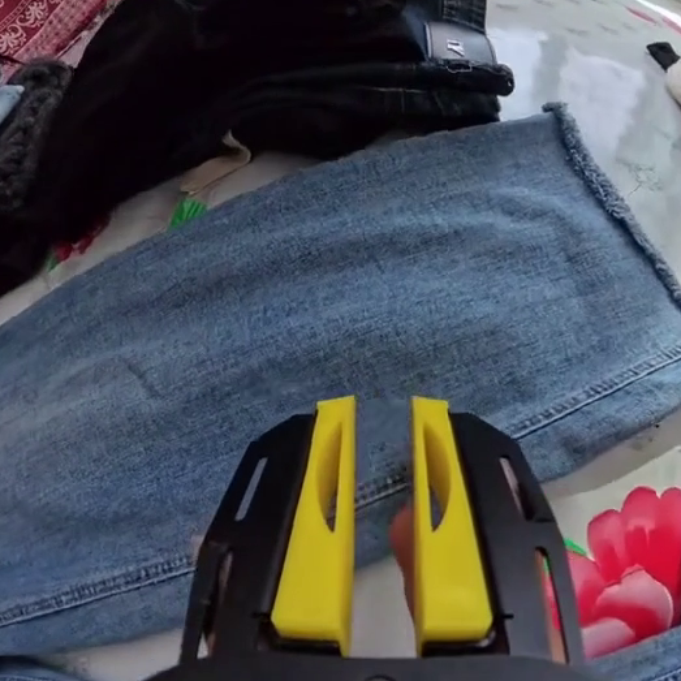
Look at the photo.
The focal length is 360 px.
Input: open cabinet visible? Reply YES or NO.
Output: NO
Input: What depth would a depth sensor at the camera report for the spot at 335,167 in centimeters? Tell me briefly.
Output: The depth is 24.4 cm.
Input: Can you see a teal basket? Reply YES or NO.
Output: NO
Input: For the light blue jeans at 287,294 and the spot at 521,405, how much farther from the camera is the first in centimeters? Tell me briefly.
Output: About 3.8 cm.
